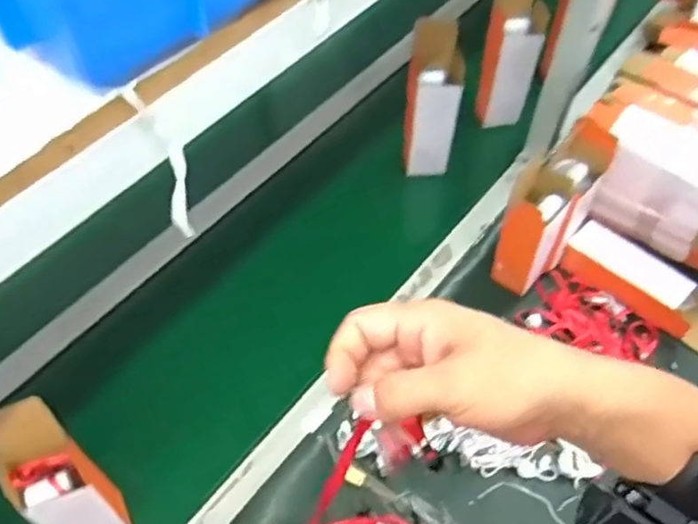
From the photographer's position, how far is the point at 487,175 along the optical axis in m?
1.21

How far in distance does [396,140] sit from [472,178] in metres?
0.16

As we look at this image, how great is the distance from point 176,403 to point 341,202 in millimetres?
489

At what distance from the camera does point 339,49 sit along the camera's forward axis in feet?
4.20

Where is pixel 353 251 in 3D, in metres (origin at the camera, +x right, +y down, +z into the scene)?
(0.011, -0.019, 1.282)

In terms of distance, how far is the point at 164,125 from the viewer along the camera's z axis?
0.40 m

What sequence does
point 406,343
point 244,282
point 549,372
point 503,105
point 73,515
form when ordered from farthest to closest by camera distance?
point 244,282 > point 503,105 > point 73,515 > point 406,343 > point 549,372

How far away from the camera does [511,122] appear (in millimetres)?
1142

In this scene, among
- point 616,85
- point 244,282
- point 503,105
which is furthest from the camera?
point 244,282

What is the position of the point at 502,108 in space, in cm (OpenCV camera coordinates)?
(26.0, -25.5, 112.2)

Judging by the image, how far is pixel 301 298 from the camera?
1.29 meters

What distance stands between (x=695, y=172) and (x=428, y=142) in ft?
1.24

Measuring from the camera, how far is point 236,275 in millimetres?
1249

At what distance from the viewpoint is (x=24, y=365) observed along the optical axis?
35.40 inches

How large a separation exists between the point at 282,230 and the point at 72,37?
0.92 metres

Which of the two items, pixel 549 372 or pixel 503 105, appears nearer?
pixel 549 372

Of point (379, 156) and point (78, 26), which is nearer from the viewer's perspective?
point (78, 26)

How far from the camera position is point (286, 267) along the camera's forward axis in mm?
1275

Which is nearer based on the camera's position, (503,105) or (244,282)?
(503,105)

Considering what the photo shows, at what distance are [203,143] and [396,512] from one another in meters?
0.85

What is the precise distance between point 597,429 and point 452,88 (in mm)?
720

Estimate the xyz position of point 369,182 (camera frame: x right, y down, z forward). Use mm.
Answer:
(41, -146, 1245)

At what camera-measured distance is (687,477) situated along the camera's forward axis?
32.6cm
